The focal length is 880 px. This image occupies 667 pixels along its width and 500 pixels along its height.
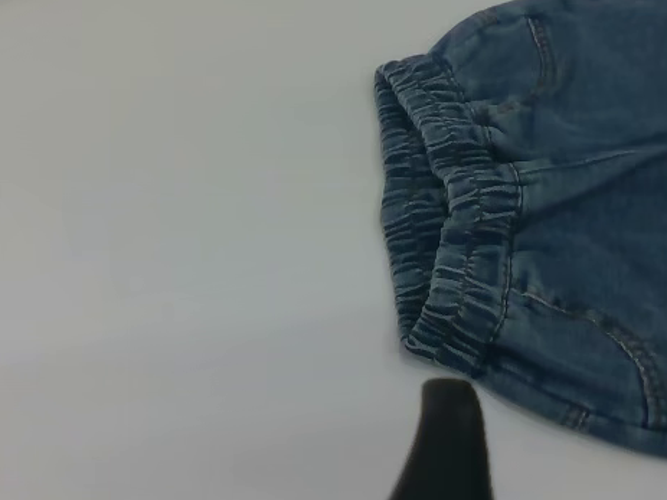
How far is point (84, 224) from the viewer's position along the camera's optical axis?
22.15 inches

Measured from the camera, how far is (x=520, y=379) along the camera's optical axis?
1.550ft

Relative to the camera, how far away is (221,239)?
548mm

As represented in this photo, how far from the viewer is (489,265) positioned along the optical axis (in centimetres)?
51.1

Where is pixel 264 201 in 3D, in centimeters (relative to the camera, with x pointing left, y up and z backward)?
(4.4, 3.1, -56.4)

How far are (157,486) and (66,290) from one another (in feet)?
0.462

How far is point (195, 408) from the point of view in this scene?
48.1 cm

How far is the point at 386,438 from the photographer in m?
0.463

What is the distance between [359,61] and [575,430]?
31.2 centimetres

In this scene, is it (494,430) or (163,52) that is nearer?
(494,430)

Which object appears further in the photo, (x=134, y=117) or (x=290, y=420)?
(x=134, y=117)

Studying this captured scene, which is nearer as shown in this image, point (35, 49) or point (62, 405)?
point (62, 405)

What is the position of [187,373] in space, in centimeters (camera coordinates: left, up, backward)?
(8.1, -6.9, -49.4)

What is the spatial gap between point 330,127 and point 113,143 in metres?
0.147

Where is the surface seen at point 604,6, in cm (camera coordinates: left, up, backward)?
(-20.0, 18.0, -64.8)

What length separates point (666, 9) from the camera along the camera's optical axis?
64.1 centimetres

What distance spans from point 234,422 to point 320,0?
1.162 ft

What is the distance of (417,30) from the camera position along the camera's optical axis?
65.2 cm

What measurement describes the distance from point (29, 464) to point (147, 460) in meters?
0.061

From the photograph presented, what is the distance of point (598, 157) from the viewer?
558 millimetres

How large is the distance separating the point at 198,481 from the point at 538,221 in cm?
24.8
